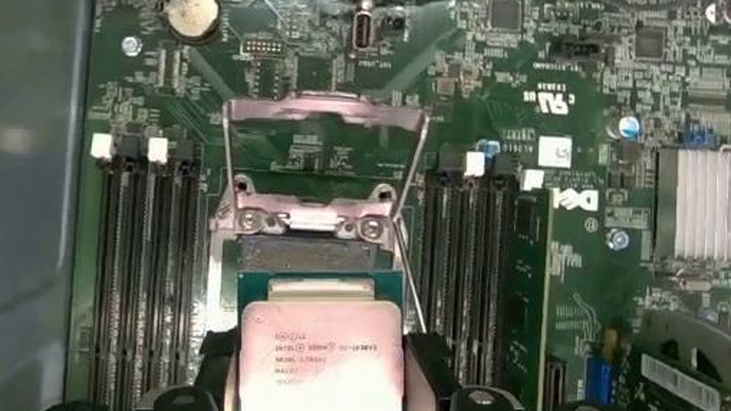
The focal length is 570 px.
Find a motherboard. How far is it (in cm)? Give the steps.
Position in the image: (547, 115)
Edges: (81, 178), (715, 180)
Apparent size = √((715 - 81)² + (180 - 178)²) = 634 px
Real size ≈ 24.3 cm
Depth = focal length × real size / apparent size = 570 × 24.3 / 634 = 21.8 cm
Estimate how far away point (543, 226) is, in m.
0.19
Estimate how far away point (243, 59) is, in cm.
22.5
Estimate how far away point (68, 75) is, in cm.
21.4
